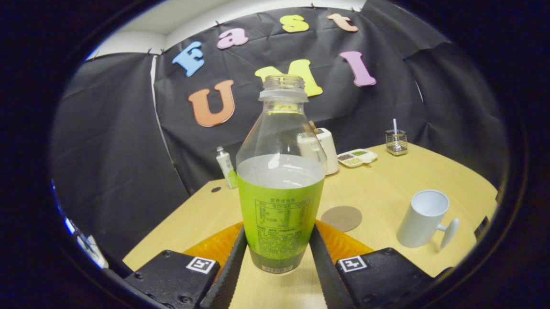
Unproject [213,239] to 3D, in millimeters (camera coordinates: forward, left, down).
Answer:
(97, 50, 77)

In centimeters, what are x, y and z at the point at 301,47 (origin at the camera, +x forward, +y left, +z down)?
(66.4, -14.1, -71.3)

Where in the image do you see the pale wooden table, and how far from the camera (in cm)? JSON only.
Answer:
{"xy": [399, 186], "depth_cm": 31.1}

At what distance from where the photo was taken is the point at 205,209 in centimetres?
48.2

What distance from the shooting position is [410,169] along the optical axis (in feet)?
1.213

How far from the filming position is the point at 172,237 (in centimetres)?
31.4

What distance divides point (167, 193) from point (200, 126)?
0.499 metres

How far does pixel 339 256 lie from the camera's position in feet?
0.234

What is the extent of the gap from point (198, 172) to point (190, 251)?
901 mm

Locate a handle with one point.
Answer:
[449, 232]

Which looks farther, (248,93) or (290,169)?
(248,93)

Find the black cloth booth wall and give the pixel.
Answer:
(113, 143)

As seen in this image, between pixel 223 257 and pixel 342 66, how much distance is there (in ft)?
3.175

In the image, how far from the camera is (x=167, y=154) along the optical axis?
78.5cm

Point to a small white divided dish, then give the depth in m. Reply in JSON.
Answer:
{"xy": [357, 157], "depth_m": 0.581}

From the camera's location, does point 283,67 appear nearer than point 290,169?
No

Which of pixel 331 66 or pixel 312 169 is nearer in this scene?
pixel 312 169

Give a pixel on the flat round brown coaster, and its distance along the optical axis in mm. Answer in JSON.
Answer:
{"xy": [341, 218], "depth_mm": 285}

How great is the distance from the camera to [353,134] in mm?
757

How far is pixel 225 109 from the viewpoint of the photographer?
79.3 cm

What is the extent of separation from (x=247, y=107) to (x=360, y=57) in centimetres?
77.5

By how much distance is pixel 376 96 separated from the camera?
68.3cm

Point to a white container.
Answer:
(325,151)
